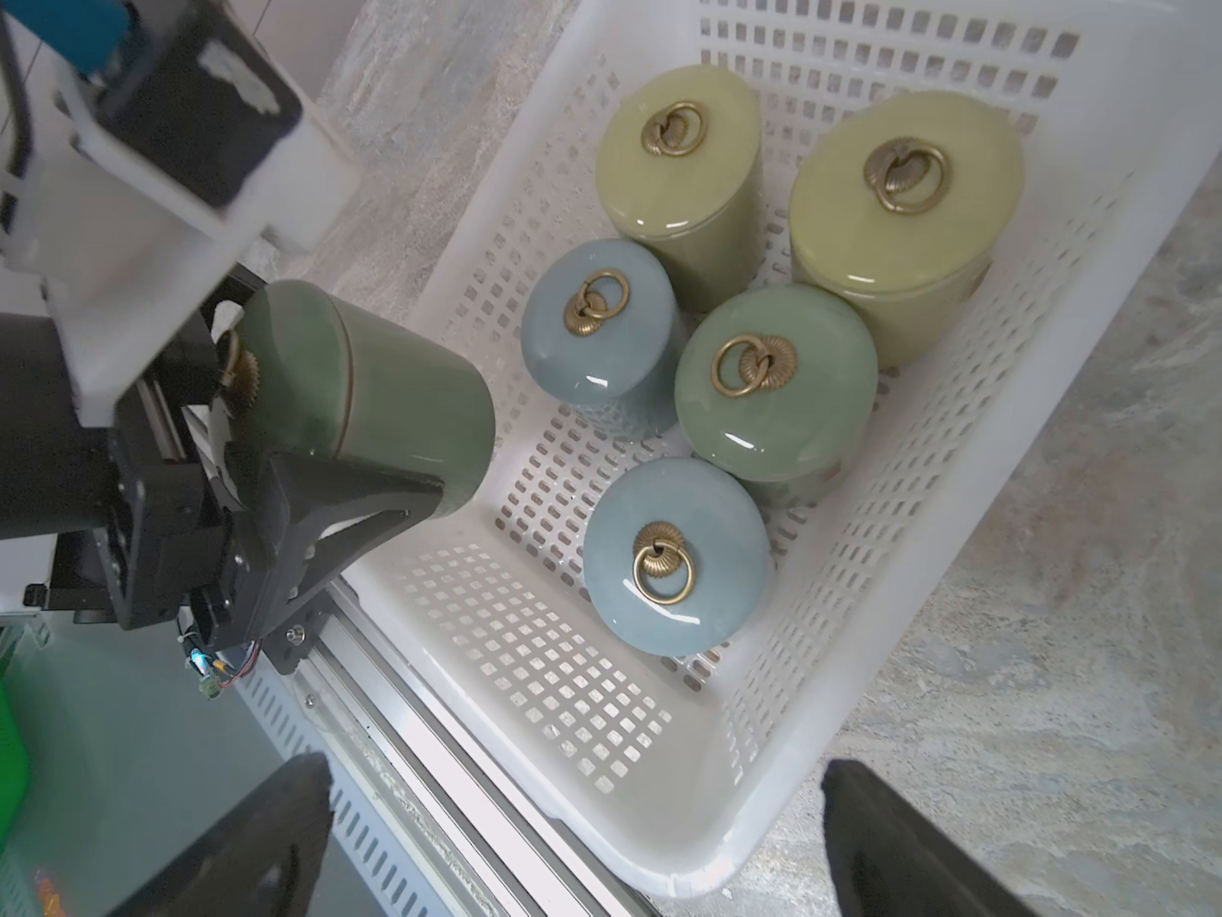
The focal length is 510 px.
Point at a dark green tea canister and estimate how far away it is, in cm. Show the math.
Pixel: (386, 396)
Edge pixels: (258, 382), (493, 416)
Apparent span = sqrt((493 - 258)^2 + (416 - 382)^2) = 237 px
Actual span: about 9.4 cm
Distance from the camera = focal length * actual span / apparent span = 510 * 9.4 / 237 = 20.2 cm
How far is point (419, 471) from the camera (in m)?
0.213
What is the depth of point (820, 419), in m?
0.204
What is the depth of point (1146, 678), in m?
0.221
